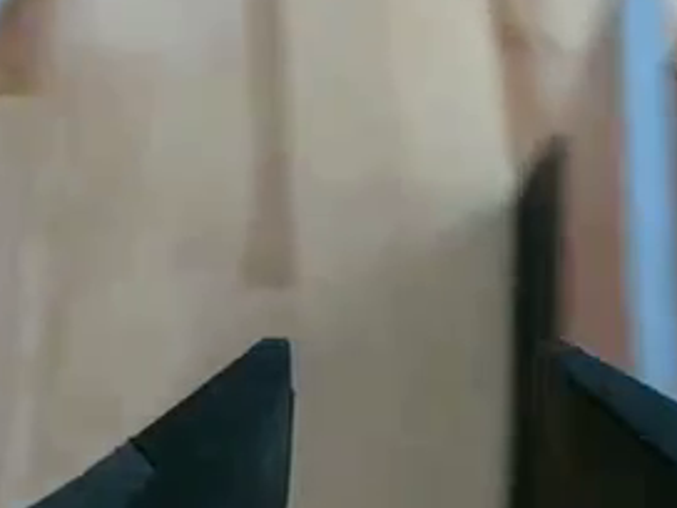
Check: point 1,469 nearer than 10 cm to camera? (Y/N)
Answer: N
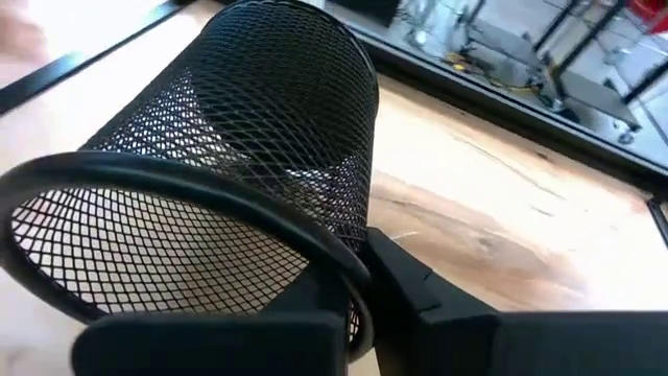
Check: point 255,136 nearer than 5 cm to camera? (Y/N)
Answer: N
